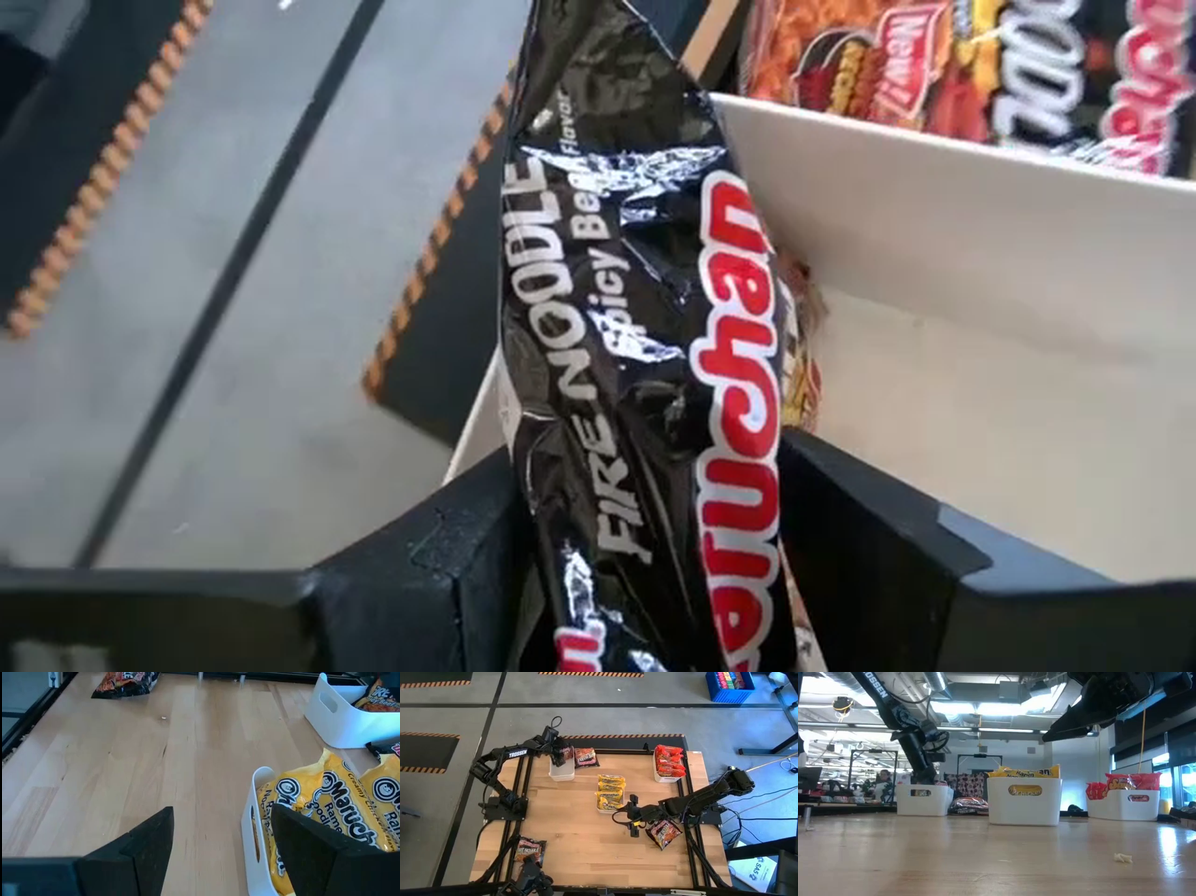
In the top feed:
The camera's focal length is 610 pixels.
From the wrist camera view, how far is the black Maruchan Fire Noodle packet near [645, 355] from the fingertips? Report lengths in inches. It's 1.5in.
